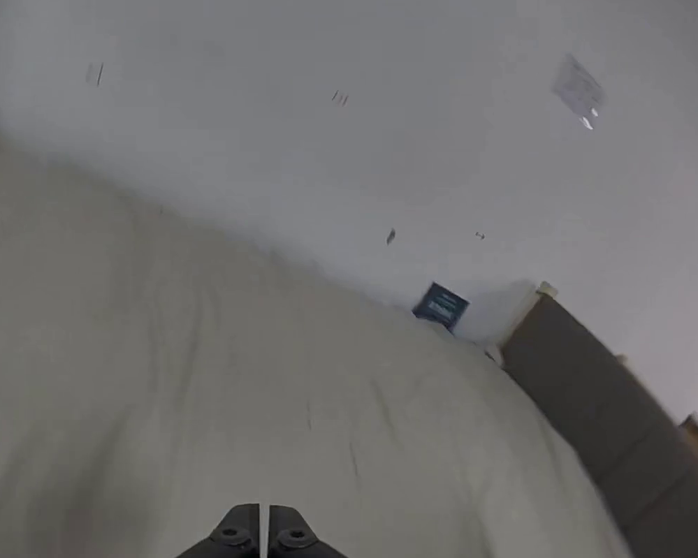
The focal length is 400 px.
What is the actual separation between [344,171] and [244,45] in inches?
17.48

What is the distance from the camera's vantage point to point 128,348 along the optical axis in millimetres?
420

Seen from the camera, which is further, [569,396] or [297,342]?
[569,396]

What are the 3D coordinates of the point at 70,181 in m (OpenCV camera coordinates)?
(-0.624, -0.250, 0.751)

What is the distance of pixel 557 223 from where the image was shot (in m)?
1.34

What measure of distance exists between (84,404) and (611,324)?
197.7 cm

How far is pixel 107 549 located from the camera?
8.45 inches

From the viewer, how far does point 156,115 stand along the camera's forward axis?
36.94 inches

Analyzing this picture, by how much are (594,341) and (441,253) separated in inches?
22.10

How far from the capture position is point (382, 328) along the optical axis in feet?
3.28

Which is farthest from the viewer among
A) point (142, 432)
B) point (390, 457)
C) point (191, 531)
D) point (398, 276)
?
point (398, 276)

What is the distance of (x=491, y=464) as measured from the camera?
2.257 feet

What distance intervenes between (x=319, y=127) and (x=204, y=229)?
42.3cm

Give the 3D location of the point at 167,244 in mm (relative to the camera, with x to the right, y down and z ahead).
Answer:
(-356, -75, 733)

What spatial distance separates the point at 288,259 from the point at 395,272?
377mm

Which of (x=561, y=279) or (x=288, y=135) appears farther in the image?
(x=561, y=279)

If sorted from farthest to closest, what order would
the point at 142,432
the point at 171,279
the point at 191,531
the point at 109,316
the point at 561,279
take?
the point at 561,279 → the point at 171,279 → the point at 109,316 → the point at 142,432 → the point at 191,531

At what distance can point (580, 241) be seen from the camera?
4.595 ft

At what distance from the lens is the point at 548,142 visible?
1.21m

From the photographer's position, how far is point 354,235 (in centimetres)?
120.8

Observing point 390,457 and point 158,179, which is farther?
point 158,179

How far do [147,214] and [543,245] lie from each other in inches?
50.66

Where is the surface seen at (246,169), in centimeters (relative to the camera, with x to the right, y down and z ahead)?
(-27.2, -31.0, 105.8)
